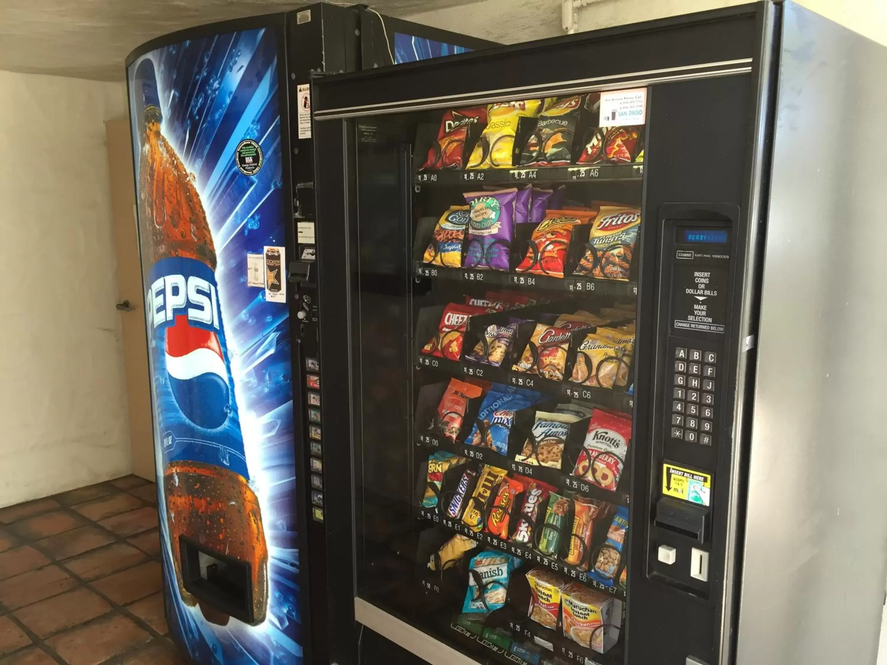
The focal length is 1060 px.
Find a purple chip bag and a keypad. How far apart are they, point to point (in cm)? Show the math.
Purple chip bag: at (490, 229), depth: about 256.0 cm
Keypad: at (694, 395), depth: about 200.1 cm
Difference across the image: about 51.3 cm
Depth difference = 256.0 - 200.1 = 55.9 cm
Distance = sqrt(difference across the image^2 + depth difference^2) = sqrt(51.3^2 + 55.9^2) = 75.9 cm
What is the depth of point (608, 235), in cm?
232.3
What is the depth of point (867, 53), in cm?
211.4
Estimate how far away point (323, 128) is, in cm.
255.2
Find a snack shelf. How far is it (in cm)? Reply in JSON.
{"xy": [532, 174], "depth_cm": 227.9}
